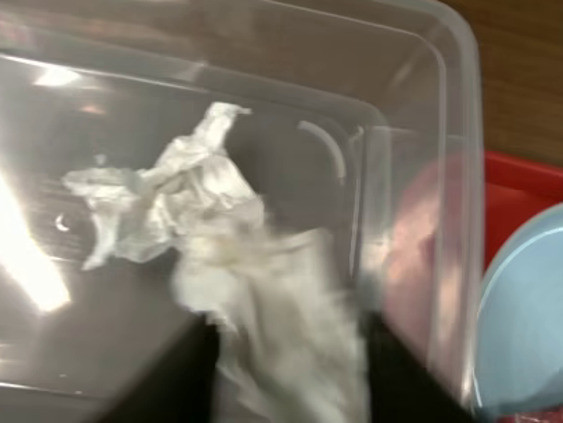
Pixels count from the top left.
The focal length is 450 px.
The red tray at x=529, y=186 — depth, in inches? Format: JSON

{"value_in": 10.4}

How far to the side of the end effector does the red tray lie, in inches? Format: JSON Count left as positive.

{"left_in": -5.5}

